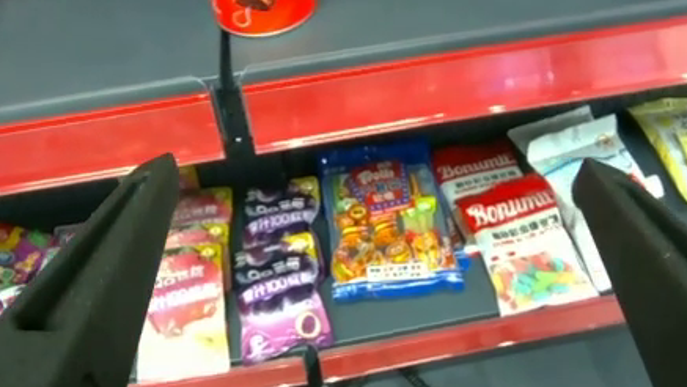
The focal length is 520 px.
[request] is the spot at [593, 110] further away than 1000 mm from cam
[reply] No.
[request] depth of the spot at [76, 58]
Answer in mm. Leave out the unit.
[reply] 316
[request] i need the depth for the spot at [167, 76]
Answer in mm. Leave out the unit.
[reply] 295
[request] What's the range from the camera to the spot at [202, 383]? Answer in mm. Leave out the unit.
[reply] 613
[request] the spot at [7, 176] further than 100 mm from cam
[reply] Yes.
[request] What distance is there between the spot at [532, 3] and the spot at [76, 58]? Answer in mm. Leave out the unit.
[reply] 281
